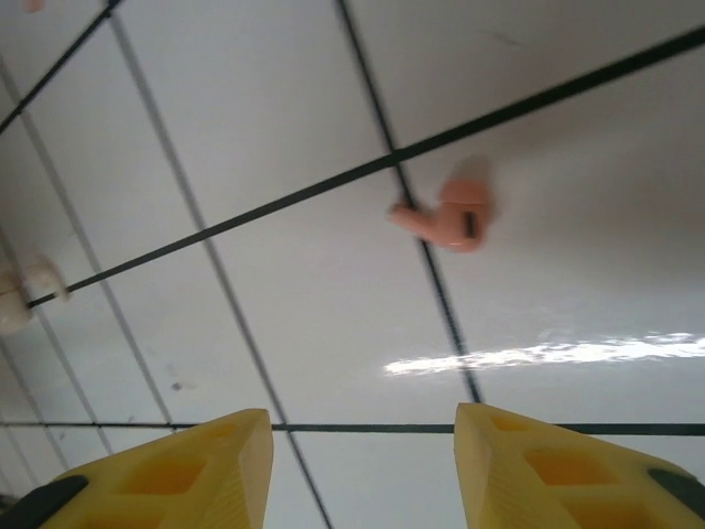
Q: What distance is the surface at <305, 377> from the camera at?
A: around 0.193 m
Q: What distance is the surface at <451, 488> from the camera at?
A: around 0.172 m
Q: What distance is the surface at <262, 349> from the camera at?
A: around 0.201 m
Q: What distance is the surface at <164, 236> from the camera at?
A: around 0.210 m
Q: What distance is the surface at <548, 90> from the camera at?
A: around 0.112 m
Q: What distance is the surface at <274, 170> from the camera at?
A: around 0.164 m
